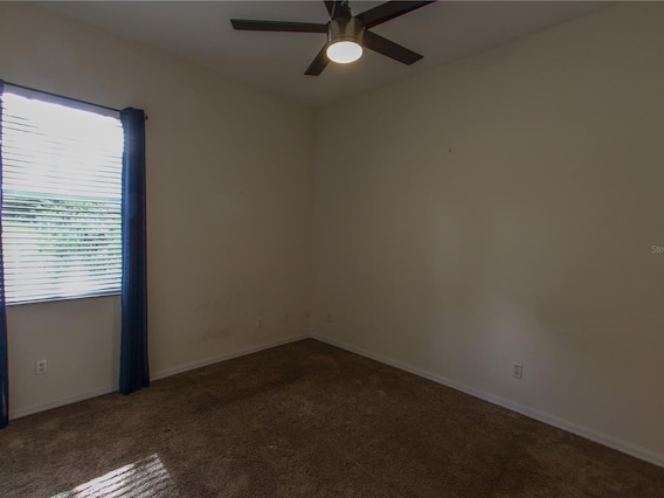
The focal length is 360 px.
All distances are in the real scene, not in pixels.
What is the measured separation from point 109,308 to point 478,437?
294 cm

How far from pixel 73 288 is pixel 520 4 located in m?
3.73

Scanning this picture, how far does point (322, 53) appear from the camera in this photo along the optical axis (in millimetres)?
2169

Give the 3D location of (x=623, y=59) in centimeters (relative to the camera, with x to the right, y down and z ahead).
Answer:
(188, -123, 240)

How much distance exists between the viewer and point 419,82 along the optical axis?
135 inches

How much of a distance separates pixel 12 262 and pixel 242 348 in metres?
2.17

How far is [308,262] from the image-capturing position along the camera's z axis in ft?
14.8

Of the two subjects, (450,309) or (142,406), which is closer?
(142,406)

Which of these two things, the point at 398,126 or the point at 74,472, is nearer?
the point at 74,472

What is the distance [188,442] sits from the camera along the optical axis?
2281 mm

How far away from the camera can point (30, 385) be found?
8.20 ft

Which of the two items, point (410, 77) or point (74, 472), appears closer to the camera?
point (74, 472)

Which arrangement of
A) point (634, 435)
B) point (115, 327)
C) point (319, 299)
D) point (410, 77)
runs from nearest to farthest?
point (634, 435) → point (115, 327) → point (410, 77) → point (319, 299)

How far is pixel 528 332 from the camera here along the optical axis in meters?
2.82

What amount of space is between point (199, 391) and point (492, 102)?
341 cm

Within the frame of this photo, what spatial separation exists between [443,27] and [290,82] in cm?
159

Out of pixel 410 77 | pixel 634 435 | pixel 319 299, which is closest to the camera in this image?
pixel 634 435

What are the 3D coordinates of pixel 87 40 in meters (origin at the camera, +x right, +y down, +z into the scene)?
(-1.85, -1.57, 2.64)

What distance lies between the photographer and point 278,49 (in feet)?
9.80

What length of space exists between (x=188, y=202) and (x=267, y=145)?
1.15 m

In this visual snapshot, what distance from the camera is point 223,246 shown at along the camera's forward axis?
363 cm

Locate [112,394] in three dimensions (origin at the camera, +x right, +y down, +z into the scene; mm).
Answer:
(-1781, 1181, 2852)

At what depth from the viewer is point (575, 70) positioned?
8.47 feet
